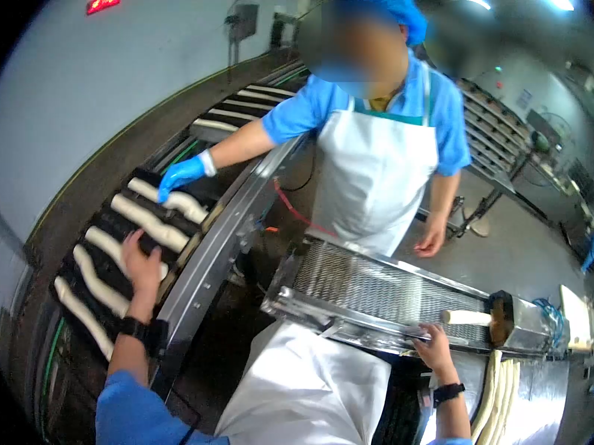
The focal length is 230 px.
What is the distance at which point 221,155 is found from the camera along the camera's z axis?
0.597m

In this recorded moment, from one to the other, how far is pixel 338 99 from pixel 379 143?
0.511ft

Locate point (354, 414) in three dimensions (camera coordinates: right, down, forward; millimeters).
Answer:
(134, 485, 408)

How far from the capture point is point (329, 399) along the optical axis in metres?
0.443

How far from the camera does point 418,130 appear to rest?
482 mm

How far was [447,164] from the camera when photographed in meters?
0.555

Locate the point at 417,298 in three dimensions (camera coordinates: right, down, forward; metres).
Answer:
(0.361, 0.231, 0.595)

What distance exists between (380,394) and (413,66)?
931 millimetres

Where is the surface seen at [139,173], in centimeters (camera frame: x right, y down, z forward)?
(-58.8, -18.1, 68.4)

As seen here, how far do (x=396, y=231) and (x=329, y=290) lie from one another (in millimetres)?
424

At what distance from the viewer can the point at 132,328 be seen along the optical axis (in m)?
0.324

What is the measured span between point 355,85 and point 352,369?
82.8 centimetres

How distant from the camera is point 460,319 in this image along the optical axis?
0.524 metres

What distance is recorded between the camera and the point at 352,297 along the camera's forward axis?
1.896ft

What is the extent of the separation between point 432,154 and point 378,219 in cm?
28.2

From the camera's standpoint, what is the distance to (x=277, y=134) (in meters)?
0.591

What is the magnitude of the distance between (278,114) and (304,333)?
66.8cm

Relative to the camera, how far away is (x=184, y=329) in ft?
1.543
